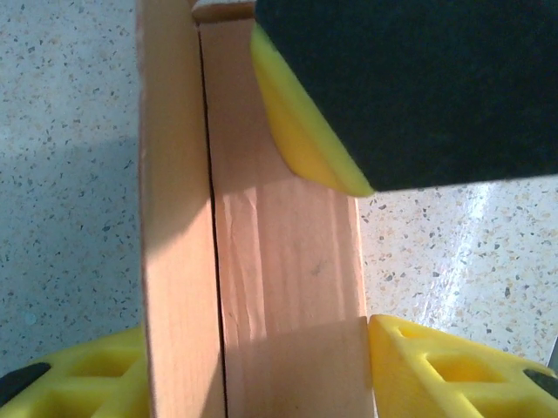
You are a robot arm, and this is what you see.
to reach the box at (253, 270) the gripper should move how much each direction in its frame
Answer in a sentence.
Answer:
To bring the fingertips to the box, the gripper must move 1 centimeter to the left, 2 centimeters up and 0 centimeters forward.
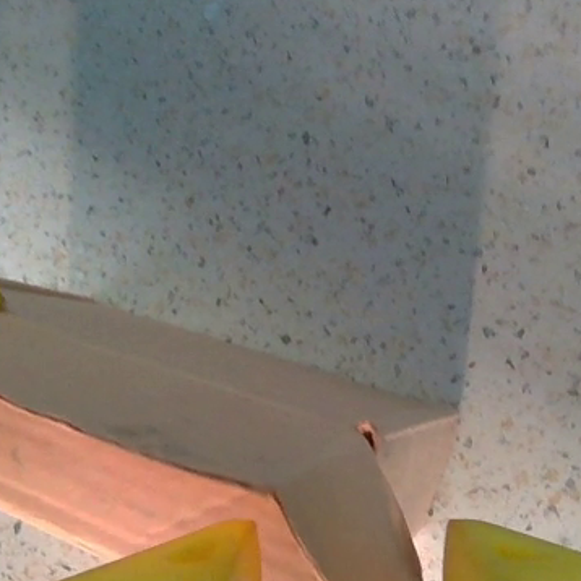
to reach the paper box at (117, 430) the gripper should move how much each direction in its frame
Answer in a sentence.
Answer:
To bring the fingertips to the paper box, the gripper must move 4 centimeters to the left, 1 centimeter up and 2 centimeters forward.
